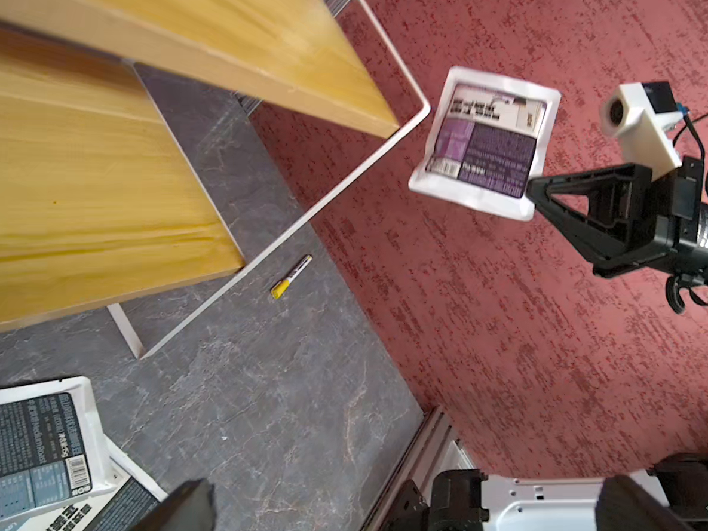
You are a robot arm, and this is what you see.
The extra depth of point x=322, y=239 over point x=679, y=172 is 63.6cm.
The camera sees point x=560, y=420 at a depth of 70.6cm.
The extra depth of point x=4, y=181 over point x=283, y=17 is 4.7cm.
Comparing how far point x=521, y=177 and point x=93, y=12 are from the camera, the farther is point x=521, y=177.
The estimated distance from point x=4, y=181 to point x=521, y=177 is 33.0cm.
